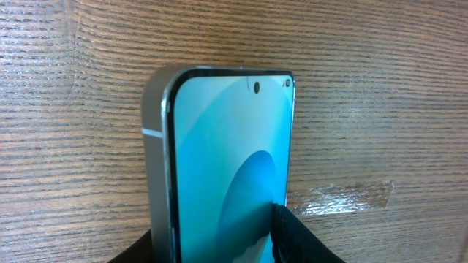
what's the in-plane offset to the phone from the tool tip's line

Move 3 mm to the left and 51 mm up.

